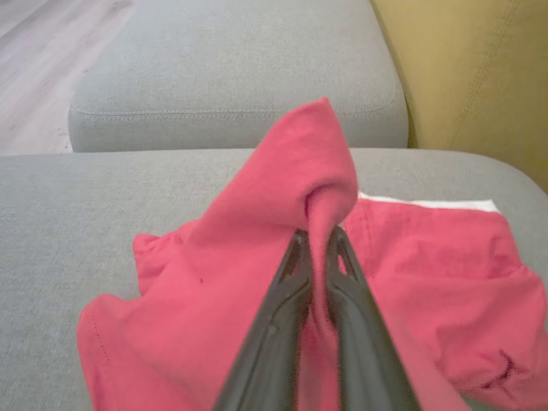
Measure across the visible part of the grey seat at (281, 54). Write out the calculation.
Real size ≈ 49.9 cm
Edge pixels: (100, 58), (389, 53)
Apparent size = √((389 − 100)² + (58 − 53)²) = 289 px
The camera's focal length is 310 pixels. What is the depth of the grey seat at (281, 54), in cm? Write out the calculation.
Distance from the camera = focal length × real size ÷ apparent size = 310 × 49.9 ÷ 289 = 53.5 cm
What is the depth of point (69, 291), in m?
0.226
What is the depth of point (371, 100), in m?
0.473
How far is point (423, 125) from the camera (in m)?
0.511
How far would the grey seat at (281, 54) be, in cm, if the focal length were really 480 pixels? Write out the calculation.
Distance from the camera = focal length × real size ÷ apparent size = 480 × 49.9 ÷ 289 = 82.9 cm
